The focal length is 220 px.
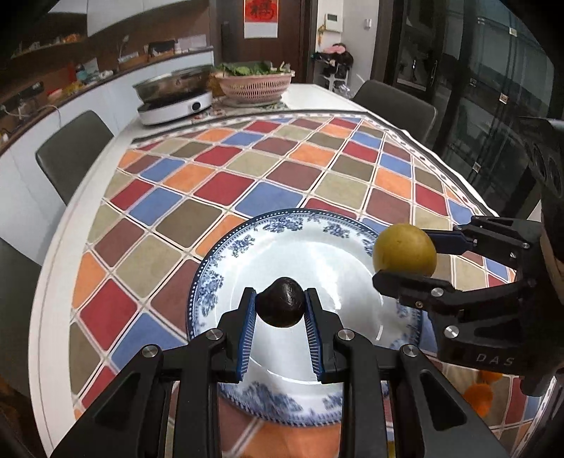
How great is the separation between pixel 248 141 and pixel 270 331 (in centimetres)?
35.5

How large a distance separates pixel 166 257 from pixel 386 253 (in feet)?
0.711

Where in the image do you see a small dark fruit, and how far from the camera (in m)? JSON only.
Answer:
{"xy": [280, 307], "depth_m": 0.107}

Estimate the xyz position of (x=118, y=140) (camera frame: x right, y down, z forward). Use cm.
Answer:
(-48.6, -30.0, 46.9)

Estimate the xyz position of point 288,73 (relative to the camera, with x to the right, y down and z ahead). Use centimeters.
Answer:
(2.7, -48.6, 49.8)

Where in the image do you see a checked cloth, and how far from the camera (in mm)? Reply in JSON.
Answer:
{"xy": [219, 169], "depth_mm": 332}

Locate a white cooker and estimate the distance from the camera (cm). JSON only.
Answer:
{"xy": [176, 105], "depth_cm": 45.7}

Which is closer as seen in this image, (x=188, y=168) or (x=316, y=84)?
(x=188, y=168)

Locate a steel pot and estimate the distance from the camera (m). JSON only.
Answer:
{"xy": [173, 82], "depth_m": 0.414}

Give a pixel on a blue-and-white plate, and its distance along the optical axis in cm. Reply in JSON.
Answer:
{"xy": [225, 254], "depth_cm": 21.1}

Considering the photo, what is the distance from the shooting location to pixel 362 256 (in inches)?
8.58

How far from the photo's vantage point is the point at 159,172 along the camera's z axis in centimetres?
33.2

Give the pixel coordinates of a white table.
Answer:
(42, 282)

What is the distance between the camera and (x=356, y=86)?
1523mm

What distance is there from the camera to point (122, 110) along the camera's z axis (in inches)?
45.18

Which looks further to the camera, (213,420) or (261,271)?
(261,271)

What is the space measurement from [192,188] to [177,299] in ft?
0.574

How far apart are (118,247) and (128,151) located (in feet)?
1.095

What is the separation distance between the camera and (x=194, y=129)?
0.455 meters

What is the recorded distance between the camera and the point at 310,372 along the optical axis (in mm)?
149

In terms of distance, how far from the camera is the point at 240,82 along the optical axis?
0.468 meters

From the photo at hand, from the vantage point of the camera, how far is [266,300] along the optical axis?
0.363 feet

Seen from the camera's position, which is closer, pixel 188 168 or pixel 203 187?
pixel 203 187
